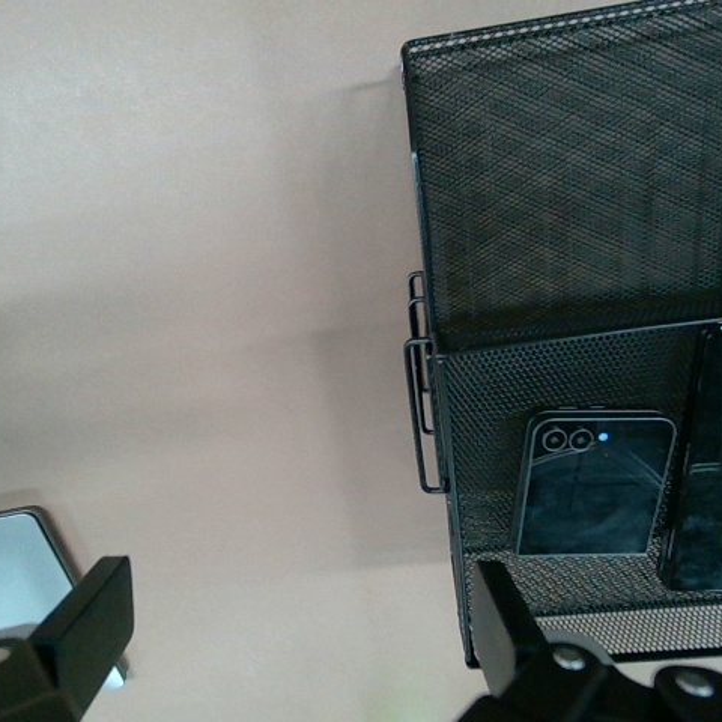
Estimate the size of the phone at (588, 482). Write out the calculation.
Real size ≈ 7.3 cm
Opposite edges: (520, 481), (662, 485)
Size in pixels = √((662 - 520)² + (485 - 481)²) = 142 px
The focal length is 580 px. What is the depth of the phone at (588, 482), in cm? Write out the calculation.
Depth = focal length · real size / size in pixels = 580 · 7.3 / 142 = 29.8 cm
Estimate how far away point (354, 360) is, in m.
0.430
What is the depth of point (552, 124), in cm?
36.0
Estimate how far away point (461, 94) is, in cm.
35.6
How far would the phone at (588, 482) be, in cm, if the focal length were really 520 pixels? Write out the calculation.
Depth = focal length · real size / size in pixels = 520 · 7.3 / 142 = 26.7 cm
